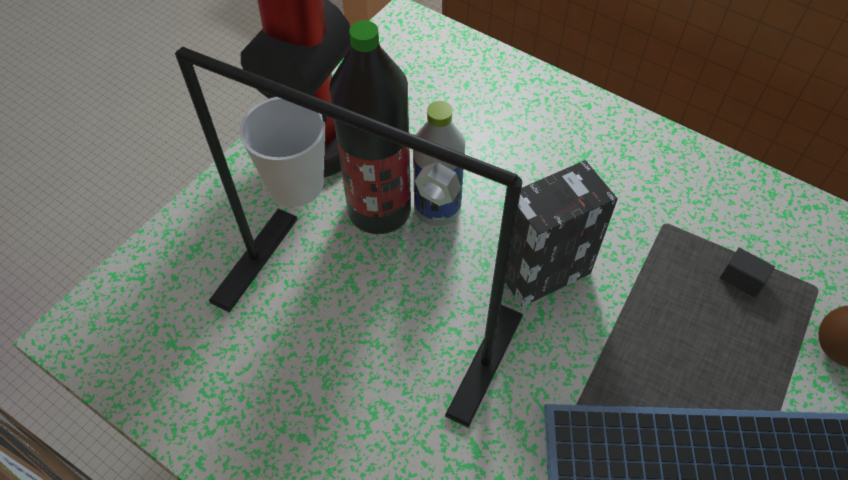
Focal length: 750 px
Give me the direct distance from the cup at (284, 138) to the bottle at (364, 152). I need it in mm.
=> 170
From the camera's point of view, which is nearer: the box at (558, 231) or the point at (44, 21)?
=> box at (558, 231)
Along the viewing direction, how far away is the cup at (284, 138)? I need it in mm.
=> 708
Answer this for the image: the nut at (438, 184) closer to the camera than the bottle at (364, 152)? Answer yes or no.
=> Yes
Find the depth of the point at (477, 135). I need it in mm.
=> 1102
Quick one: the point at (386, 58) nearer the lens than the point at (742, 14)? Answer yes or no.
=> Yes
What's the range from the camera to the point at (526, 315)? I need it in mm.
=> 937
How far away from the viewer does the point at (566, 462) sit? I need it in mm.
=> 818
